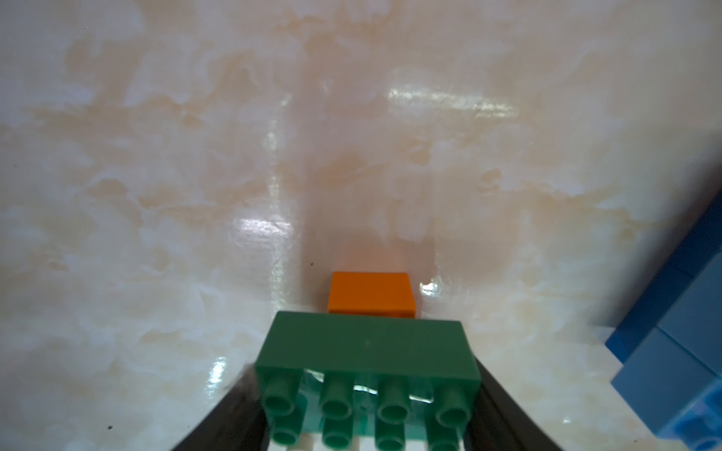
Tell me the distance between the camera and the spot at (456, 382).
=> 66 mm
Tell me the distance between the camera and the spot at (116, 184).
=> 90 mm
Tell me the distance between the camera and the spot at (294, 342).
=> 72 mm
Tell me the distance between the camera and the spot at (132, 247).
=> 101 mm
